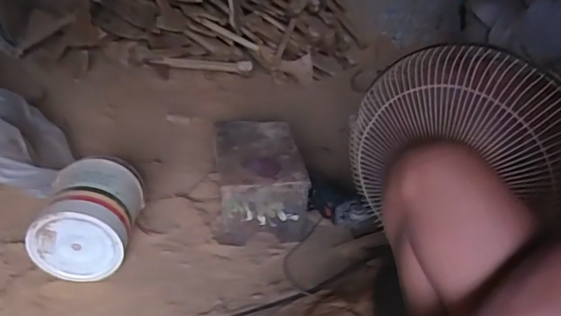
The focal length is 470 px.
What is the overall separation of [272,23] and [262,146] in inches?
33.80

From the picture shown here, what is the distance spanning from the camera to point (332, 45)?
1947 mm

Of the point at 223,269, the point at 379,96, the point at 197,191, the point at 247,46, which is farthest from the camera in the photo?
the point at 247,46

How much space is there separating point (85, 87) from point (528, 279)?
1493 millimetres

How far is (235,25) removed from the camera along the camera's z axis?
1734 millimetres

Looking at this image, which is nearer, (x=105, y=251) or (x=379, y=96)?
(x=379, y=96)

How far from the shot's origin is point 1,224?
40.29 inches

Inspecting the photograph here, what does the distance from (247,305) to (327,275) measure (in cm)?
19.6

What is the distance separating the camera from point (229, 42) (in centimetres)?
178.1

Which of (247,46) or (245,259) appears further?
(247,46)

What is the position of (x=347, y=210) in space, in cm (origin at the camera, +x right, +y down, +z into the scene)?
(15.5, 12.1, 110.4)

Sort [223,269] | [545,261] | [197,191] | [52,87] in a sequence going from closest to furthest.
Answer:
[545,261]
[223,269]
[197,191]
[52,87]

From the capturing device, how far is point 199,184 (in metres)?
1.232

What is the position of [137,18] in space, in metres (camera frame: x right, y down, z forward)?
(-0.539, -0.524, 1.784)

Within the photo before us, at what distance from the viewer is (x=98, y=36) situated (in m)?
1.680

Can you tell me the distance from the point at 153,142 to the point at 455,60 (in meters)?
0.990

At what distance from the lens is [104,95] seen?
1540mm

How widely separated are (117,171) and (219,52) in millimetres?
890

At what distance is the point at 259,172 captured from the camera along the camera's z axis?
3.373 ft

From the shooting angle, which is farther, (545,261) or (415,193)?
(415,193)

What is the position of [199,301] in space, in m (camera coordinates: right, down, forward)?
(-0.158, 0.279, 0.920)

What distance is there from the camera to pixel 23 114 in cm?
117.1

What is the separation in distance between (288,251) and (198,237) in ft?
0.683
